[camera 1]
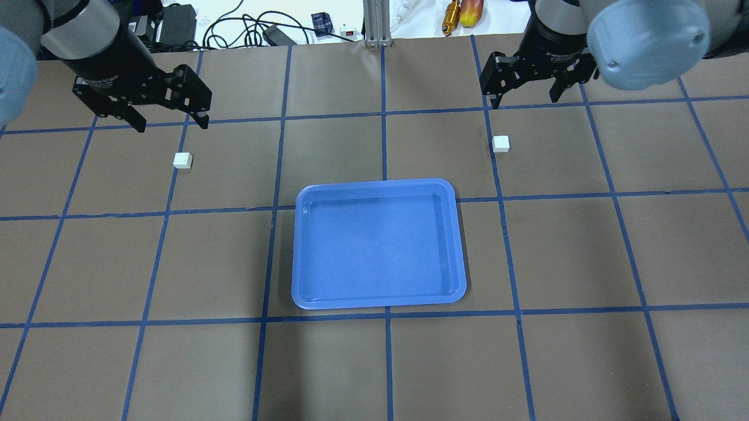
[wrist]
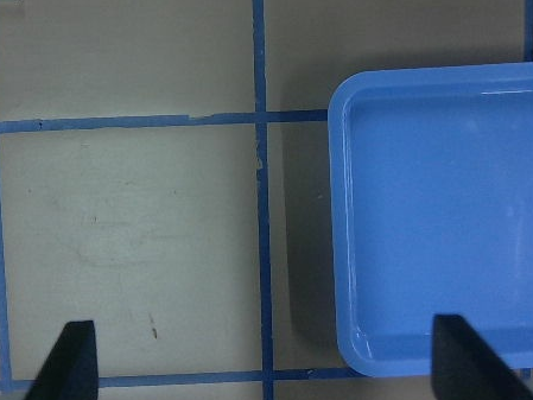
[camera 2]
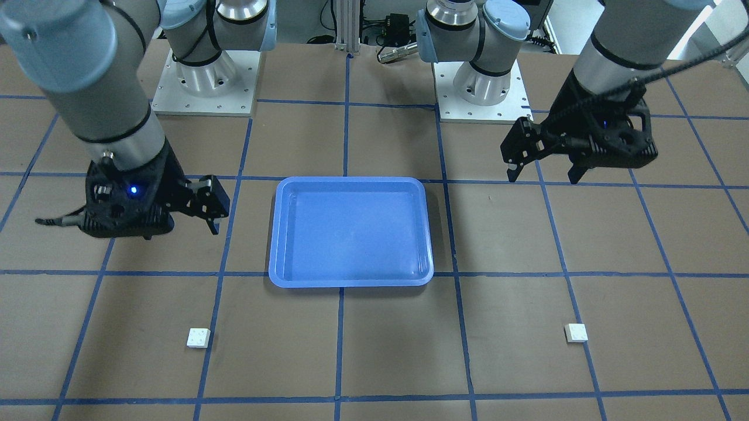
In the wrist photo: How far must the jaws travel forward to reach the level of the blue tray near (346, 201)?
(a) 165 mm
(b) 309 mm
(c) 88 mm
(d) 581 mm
b
